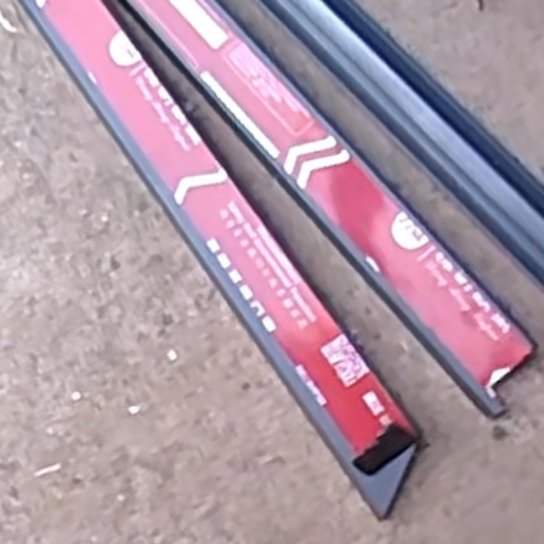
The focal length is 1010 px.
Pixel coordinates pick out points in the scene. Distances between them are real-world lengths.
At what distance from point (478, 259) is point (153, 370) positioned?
202 mm

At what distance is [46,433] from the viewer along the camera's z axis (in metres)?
0.58

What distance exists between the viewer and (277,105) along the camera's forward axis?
23.94 inches

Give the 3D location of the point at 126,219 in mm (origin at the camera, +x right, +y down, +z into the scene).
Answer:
(-88, -32, 608)

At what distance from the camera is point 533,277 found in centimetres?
60.7

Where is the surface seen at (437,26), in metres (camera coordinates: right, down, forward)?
(0.105, -0.157, 0.649)

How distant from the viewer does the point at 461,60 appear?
643 millimetres

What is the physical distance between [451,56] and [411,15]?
38 millimetres

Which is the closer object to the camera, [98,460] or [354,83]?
[98,460]

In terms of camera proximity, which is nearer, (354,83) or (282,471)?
(282,471)

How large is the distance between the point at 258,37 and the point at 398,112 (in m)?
0.10

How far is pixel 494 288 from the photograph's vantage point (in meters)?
0.61

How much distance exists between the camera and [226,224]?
0.59 metres

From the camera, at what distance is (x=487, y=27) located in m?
0.65

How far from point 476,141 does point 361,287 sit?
0.12 metres

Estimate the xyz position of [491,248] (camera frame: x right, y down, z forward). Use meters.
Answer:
(0.129, -0.014, 0.612)

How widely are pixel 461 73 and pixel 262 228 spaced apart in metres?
0.17

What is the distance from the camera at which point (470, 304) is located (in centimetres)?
58.2

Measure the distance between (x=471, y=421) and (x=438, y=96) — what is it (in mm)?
200

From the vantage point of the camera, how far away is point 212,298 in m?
0.60

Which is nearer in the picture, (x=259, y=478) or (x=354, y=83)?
(x=259, y=478)
